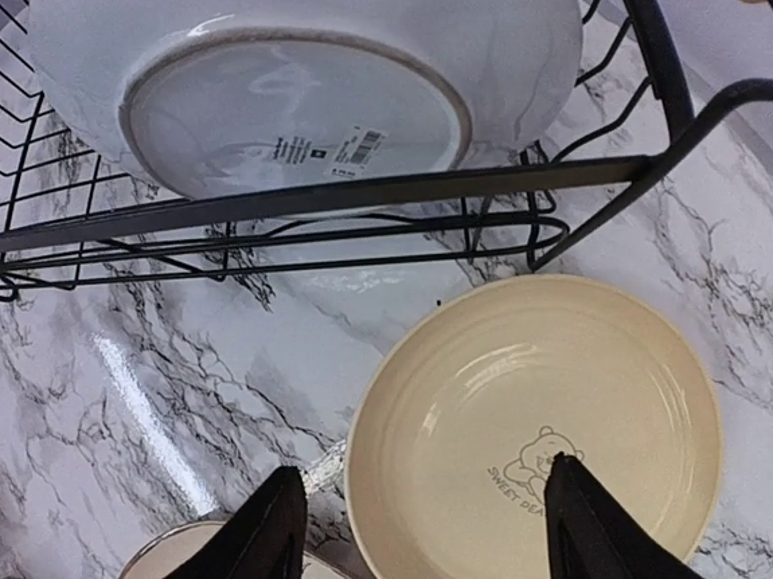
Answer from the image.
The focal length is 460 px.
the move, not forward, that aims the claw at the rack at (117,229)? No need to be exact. 9 cm left / 4 cm up
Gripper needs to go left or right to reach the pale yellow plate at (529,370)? right
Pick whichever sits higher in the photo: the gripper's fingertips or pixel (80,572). the gripper's fingertips
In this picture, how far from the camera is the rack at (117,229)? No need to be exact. 12 cm
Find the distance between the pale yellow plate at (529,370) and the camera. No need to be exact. 24 cm
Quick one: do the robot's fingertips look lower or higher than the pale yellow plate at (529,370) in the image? lower
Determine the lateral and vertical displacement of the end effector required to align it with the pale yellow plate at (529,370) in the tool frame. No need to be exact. 6 cm right / 7 cm down
